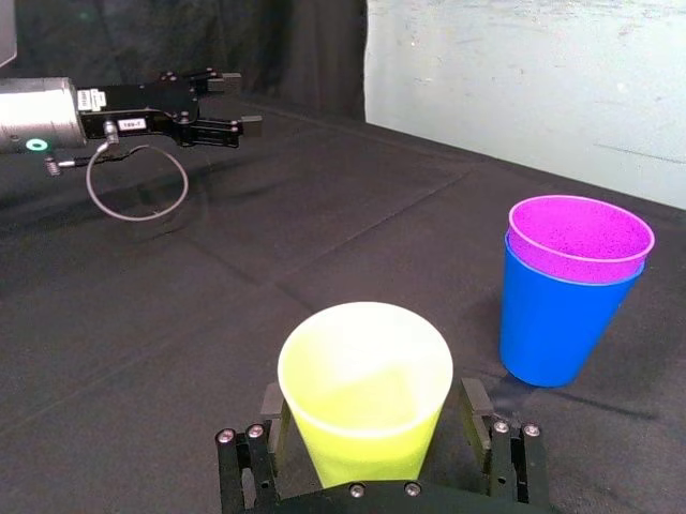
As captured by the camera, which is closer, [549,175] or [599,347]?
[599,347]

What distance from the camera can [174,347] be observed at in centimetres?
27.8

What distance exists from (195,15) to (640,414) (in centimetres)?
83.6

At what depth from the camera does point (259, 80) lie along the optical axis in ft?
2.841

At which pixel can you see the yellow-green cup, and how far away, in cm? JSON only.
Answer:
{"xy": [364, 396], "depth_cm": 19.7}

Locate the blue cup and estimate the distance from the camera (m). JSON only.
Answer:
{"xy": [552, 320], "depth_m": 0.204}

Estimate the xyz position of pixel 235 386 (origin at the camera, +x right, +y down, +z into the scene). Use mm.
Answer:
(-66, 73, 249)

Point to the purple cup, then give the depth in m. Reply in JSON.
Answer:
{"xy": [579, 235], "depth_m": 0.230}

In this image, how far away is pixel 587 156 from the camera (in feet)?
2.223

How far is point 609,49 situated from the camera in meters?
0.599

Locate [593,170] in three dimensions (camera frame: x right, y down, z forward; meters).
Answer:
(0.400, -0.151, 0.681)

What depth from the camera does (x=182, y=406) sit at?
23.9cm

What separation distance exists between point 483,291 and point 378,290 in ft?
0.253

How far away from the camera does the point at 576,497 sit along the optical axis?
18.9 cm

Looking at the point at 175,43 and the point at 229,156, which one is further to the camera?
the point at 175,43

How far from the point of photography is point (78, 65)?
682mm

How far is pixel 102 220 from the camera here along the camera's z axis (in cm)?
43.0

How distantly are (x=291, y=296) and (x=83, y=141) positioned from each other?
0.226 meters

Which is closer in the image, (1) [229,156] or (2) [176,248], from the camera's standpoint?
(2) [176,248]

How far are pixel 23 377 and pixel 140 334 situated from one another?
0.070 metres
